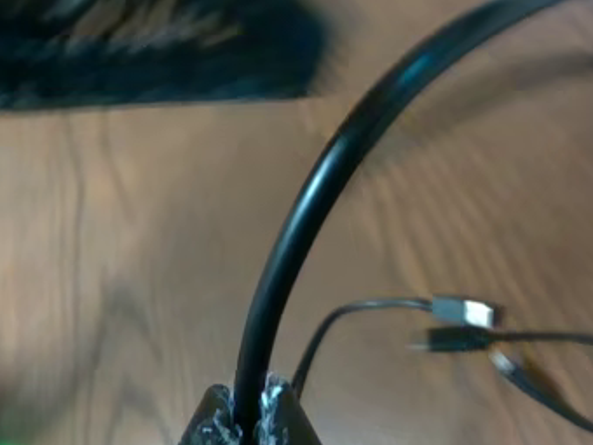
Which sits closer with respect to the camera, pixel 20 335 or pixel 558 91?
pixel 558 91

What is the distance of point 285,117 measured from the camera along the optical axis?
50.5 centimetres

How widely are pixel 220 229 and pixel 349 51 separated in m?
0.199

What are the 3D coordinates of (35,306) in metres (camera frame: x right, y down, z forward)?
(-0.248, 0.080, 0.511)

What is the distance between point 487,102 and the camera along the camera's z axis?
42.9 centimetres

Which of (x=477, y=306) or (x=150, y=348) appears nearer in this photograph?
(x=477, y=306)

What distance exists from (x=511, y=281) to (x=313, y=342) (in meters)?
0.129

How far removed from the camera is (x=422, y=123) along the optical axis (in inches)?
17.43

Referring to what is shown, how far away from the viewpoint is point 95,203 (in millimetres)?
553

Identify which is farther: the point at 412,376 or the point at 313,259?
the point at 313,259

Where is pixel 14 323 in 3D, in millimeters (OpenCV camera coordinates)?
(-268, 96, 510)

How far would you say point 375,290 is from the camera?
38.5cm

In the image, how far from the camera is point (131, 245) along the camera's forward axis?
0.500 meters

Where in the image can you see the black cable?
[279,301]

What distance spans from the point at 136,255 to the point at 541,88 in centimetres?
34.3

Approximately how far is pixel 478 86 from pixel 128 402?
1.162 feet

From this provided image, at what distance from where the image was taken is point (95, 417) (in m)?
0.419

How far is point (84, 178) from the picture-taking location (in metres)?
0.581
